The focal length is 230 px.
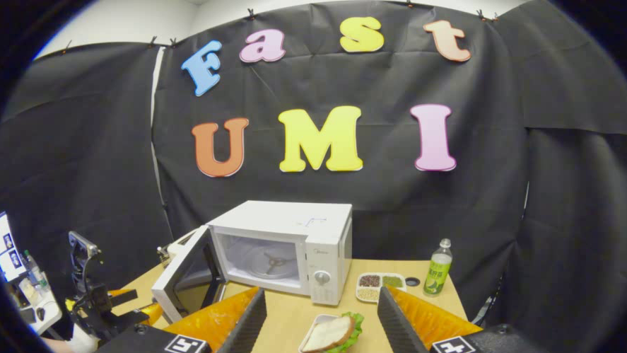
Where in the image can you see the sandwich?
(331, 334)

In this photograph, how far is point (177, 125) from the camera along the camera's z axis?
1110 millimetres

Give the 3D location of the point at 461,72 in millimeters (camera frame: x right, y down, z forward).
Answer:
(631, -542, 734)

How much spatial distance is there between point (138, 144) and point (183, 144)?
298mm

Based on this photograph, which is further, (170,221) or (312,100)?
(170,221)

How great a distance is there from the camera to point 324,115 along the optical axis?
0.974m

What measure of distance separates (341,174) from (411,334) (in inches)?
35.65

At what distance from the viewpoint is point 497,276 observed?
29.22 inches

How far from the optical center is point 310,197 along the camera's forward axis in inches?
39.53

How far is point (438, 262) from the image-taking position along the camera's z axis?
531 millimetres

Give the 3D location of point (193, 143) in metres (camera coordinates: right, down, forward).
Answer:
(-0.648, -0.222, 1.103)

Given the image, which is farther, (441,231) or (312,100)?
(312,100)

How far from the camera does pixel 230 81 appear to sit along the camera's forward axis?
1017mm

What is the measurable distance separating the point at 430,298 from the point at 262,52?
4.393ft

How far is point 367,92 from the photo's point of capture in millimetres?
913

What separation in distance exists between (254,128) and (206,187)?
0.443m

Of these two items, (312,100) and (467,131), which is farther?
(312,100)

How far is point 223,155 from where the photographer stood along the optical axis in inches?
42.37

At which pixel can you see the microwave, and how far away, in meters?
(286,226), 0.623 meters
